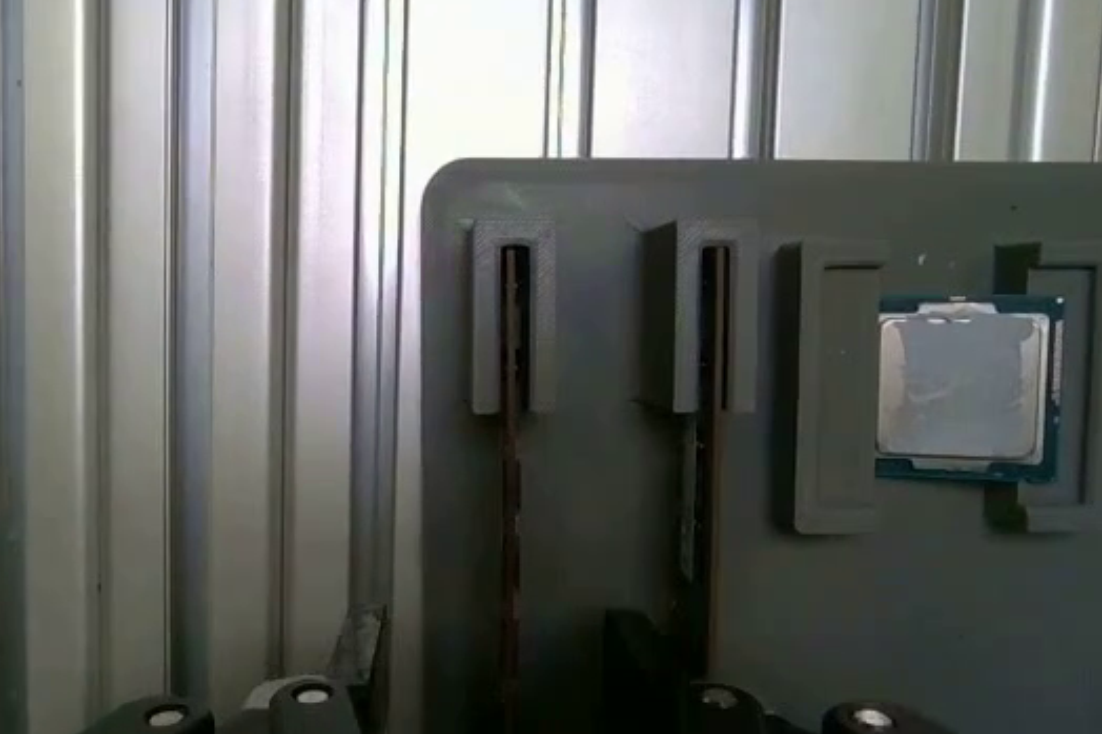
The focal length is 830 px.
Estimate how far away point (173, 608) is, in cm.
17.7
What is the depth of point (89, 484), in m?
0.175
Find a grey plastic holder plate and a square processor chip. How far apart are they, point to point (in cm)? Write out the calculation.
Grey plastic holder plate: at (949, 598), depth: about 17.4 cm
Square processor chip: at (968, 396), depth: about 16.3 cm
Offset across the image: about 4.3 cm
Depth offset = 17.4 - 16.3 = 1.1 cm
Total distance = sqrt(offset across the image^2 + depth offset^2) = sqrt(4.3^2 + 1.1^2) = 4.4 cm
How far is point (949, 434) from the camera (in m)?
0.164
